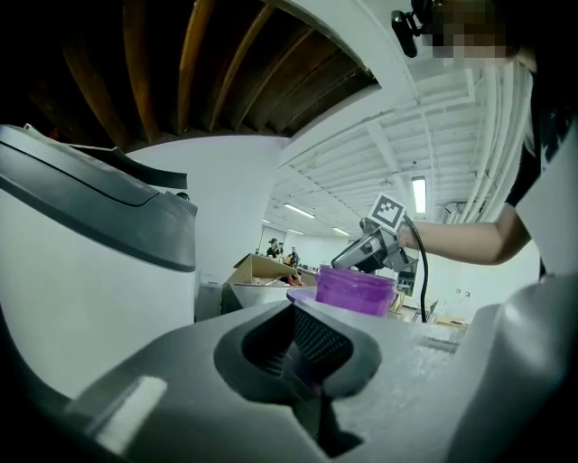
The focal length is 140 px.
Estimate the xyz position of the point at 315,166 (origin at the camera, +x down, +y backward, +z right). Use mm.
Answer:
(-1214, -2329, 466)

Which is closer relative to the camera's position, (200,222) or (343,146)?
(200,222)

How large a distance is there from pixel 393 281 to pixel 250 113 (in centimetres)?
172.4

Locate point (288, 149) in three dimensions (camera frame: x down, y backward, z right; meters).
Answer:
(-1.154, -1.713, -0.022)

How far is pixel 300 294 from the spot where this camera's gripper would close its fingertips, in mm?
470

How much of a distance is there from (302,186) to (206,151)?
88.10 inches

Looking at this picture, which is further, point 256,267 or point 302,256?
point 302,256

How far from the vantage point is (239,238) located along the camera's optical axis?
1.418m

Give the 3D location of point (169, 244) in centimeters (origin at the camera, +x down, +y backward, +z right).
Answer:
(1.4, -13.8, -15.1)

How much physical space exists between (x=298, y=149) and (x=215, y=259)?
1.689m

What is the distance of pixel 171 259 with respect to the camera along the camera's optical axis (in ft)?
0.444

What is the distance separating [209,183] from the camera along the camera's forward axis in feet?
3.756

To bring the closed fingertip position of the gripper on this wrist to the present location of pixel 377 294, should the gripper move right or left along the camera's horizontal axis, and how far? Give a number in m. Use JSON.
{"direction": "right", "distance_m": 0.134}

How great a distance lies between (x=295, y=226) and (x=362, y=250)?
4590 mm

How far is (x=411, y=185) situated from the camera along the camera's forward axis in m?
1.830

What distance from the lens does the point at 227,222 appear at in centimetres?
130.6

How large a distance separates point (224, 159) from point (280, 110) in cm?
79.4

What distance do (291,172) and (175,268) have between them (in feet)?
9.067

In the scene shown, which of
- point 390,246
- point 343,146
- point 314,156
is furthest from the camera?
point 314,156

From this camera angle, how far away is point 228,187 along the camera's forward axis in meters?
1.284

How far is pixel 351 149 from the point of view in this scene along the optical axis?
169.5cm

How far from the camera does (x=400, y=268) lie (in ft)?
0.754

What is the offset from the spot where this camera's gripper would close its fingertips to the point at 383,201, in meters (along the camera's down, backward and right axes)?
(-0.116, -0.122, 0.173)

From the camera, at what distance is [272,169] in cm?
160.3

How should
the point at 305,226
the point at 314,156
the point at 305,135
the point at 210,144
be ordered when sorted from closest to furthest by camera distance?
the point at 210,144, the point at 305,135, the point at 314,156, the point at 305,226

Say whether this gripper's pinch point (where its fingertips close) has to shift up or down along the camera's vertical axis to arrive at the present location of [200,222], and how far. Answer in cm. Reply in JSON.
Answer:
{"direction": "up", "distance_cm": 15.6}

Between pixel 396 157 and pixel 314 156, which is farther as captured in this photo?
pixel 314 156
